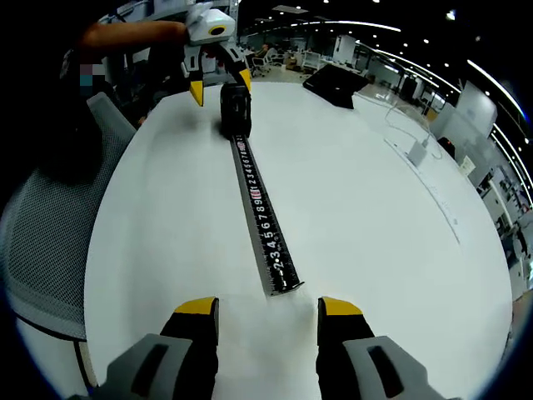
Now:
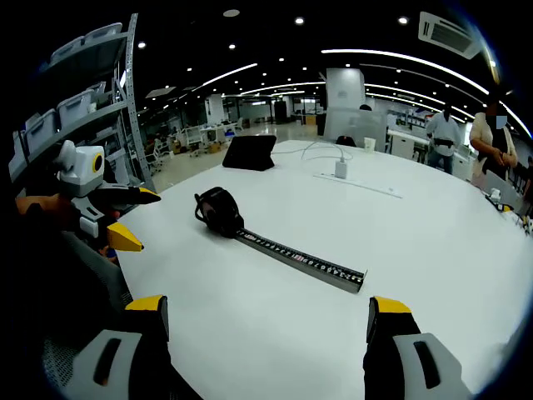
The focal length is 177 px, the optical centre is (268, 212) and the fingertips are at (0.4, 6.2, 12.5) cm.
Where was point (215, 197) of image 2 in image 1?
[229, 91]
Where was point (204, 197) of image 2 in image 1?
[224, 89]
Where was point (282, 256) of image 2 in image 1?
[245, 181]
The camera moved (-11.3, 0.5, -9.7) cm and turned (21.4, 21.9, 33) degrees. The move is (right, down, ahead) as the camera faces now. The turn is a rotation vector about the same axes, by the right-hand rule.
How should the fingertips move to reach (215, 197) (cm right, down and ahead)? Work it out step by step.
Same point in image 1: (229, 91)
Lens distortion: too large to triangulate
Depth by eye ~ 29.9 cm
Right of the camera ~ -9.3 cm
Down from the camera ~ -2.5 cm
Offset = (right, down, depth) - fingertips = (-9.3, -2.5, 29.9) - (0.4, 6.2, 12.5) = (-9.7, -8.7, 17.4) cm
Between the fingers? no
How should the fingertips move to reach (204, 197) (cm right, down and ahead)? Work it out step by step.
Same point in image 1: (224, 89)
Lens distortion: too large to triangulate
Depth by eye ~ 31.1 cm
Right of the camera ~ -11.8 cm
Down from the camera ~ -2.8 cm
Offset = (right, down, depth) - fingertips = (-11.8, -2.8, 31.1) - (0.4, 6.2, 12.5) = (-12.2, -9.0, 18.6) cm
Between the fingers? no
